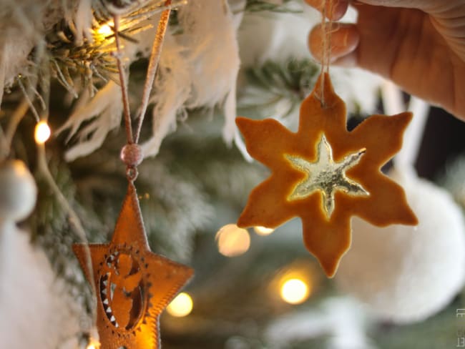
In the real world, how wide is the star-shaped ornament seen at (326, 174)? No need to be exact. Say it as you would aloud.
eight centimetres
